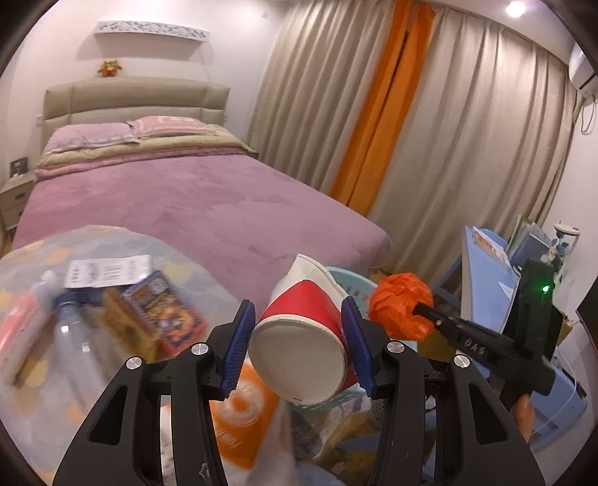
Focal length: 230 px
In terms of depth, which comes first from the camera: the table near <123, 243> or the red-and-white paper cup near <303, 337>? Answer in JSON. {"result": "red-and-white paper cup"}
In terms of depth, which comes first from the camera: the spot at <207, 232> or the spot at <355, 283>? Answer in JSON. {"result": "spot at <355, 283>"}
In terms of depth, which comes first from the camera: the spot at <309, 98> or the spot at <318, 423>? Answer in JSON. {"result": "spot at <318, 423>"}
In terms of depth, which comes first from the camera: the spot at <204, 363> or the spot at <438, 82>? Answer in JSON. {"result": "spot at <204, 363>"}
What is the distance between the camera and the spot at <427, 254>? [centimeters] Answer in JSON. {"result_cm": 163.9}
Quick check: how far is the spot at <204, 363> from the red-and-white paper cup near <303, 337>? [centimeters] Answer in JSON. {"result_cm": 4.5}
